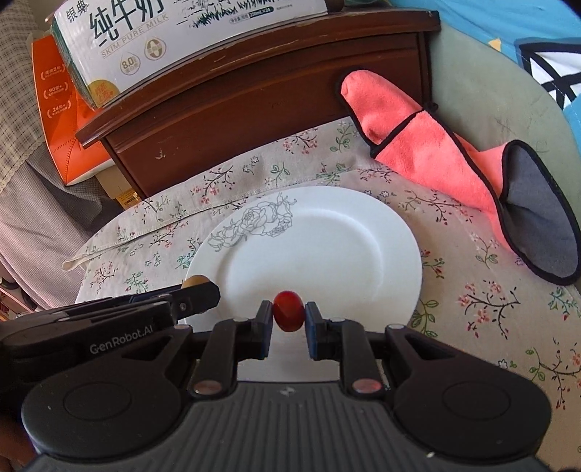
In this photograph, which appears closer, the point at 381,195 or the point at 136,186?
the point at 381,195

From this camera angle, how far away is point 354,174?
0.307m

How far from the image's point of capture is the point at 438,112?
30.8 cm

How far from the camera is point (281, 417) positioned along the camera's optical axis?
0.155ft

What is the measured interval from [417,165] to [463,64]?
0.476 feet

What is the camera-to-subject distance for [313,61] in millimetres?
260

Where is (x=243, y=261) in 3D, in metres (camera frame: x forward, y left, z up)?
(0.251, 0.040, -0.017)

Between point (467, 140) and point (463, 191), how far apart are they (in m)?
0.113

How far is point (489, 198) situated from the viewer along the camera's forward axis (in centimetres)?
18.9

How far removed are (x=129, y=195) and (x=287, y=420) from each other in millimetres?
583

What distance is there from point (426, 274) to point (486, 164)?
5.60 inches

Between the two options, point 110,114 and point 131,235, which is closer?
point 110,114

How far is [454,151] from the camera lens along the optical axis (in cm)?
22.8

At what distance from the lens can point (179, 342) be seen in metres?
0.076

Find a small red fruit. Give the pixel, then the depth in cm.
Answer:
(288, 317), 13.0 cm

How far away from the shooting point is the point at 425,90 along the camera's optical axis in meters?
0.297

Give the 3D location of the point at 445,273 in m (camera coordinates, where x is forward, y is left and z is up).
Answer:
(0.191, -0.128, -0.024)

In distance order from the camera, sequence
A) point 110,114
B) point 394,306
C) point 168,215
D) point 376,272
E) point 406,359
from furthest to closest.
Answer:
point 168,215 → point 110,114 → point 376,272 → point 394,306 → point 406,359
